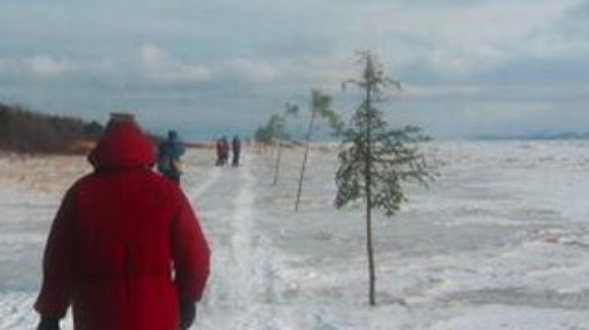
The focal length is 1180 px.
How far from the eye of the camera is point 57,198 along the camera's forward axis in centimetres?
3647

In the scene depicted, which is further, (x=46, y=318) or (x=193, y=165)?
(x=193, y=165)

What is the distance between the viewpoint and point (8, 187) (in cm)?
4216

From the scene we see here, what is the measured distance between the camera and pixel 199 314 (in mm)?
13025

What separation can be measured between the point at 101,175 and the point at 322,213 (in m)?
23.8

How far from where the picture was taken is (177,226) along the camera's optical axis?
5.59 meters

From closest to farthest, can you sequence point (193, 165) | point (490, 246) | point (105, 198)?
point (105, 198) < point (490, 246) < point (193, 165)

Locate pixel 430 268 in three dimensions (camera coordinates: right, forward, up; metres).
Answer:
(2.01, 17.91, -1.54)

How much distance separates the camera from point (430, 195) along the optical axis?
38.8 m

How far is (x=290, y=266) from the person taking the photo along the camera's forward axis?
1789cm

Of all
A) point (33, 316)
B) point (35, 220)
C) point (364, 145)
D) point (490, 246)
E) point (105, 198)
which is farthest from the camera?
point (35, 220)

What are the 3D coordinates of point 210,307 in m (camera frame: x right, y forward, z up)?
(-0.96, 13.46, -1.62)

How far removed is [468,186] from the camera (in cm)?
4659

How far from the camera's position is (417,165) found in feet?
50.8

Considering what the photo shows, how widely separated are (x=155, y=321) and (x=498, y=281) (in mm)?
11279

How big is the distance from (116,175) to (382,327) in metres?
7.32

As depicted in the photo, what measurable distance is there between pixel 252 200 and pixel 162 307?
2937cm

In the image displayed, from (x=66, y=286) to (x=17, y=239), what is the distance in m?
17.5

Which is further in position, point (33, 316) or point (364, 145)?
point (364, 145)

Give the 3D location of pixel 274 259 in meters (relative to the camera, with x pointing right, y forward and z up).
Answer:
(-0.32, 18.79, -1.49)

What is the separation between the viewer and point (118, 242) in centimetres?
553

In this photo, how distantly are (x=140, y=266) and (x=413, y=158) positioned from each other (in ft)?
33.3

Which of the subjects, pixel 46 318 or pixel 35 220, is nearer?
pixel 46 318
